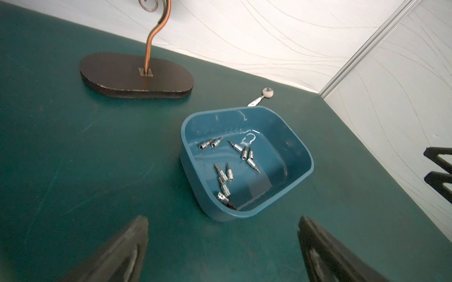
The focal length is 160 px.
Horizontally, the blue storage box @ (253, 126) is offset from the gripper to the right.
The gripper's remaining advance to be level with the blue storage box @ (253, 126) is 11.1 in.
